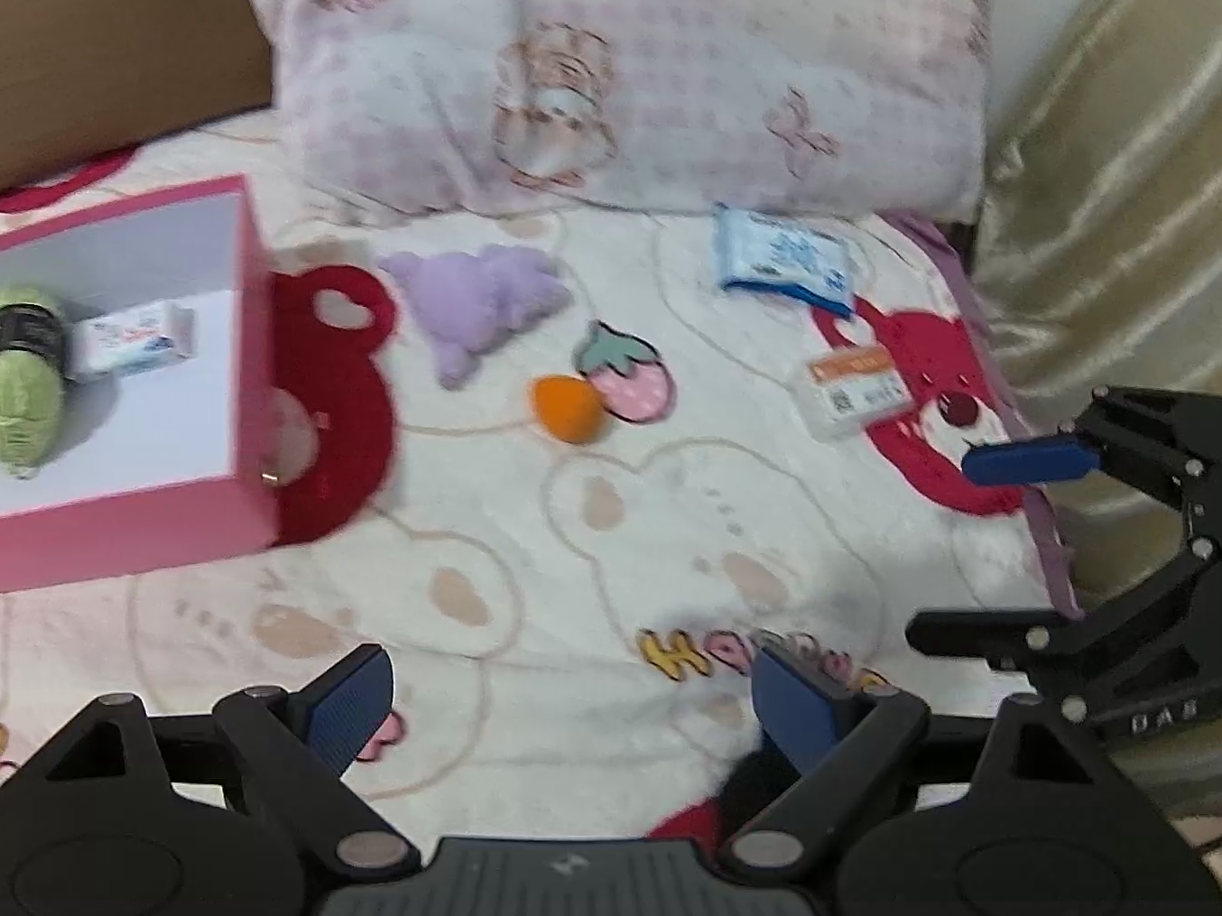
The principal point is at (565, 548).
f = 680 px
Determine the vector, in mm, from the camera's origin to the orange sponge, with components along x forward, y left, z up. 418, -3, 56
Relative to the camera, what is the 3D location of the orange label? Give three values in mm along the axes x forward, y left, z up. 465, -217, 81
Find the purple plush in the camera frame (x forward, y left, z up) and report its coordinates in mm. 429, 54, 124
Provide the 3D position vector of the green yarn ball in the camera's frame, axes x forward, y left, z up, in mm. 303, 335, 74
